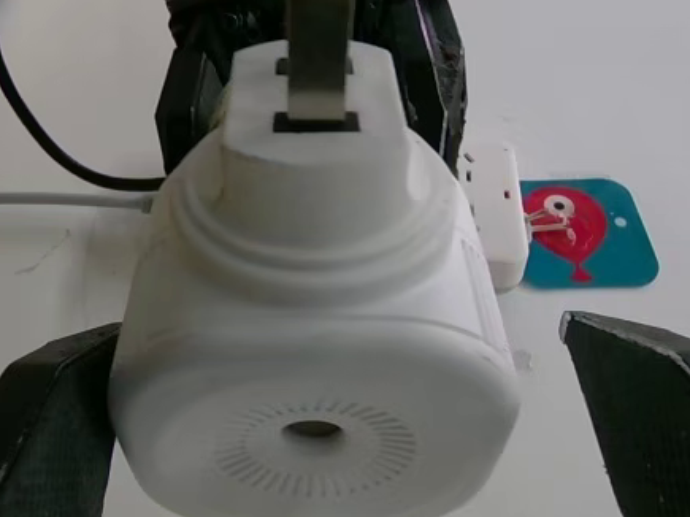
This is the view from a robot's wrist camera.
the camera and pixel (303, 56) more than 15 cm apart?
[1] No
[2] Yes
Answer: 1
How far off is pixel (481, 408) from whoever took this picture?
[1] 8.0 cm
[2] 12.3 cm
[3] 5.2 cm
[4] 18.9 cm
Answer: 1
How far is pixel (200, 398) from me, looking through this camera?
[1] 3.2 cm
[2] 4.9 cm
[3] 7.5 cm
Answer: 3
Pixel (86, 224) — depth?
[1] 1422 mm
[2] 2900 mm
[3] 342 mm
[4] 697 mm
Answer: 3
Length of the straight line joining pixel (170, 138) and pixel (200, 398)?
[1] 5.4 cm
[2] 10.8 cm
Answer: 2
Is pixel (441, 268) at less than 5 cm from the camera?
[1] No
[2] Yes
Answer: 1
